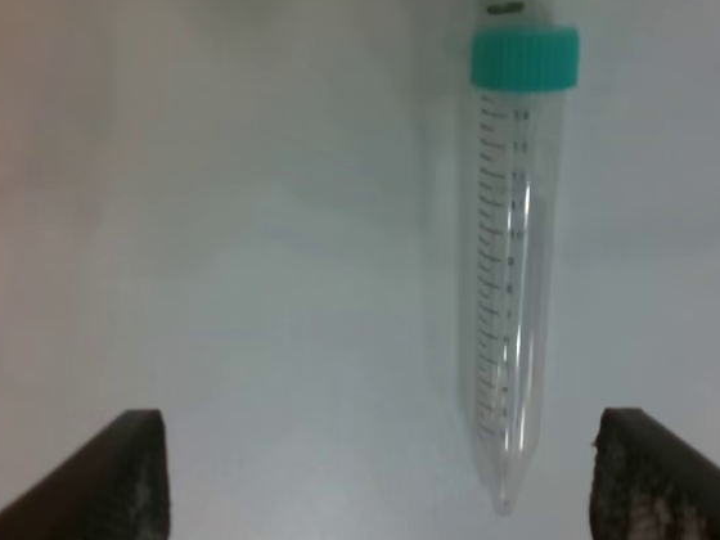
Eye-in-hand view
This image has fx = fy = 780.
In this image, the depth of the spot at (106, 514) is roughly 3.7 inches.
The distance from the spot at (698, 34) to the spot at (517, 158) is 1.8 inches.
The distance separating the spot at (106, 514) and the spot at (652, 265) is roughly 5.6 inches.
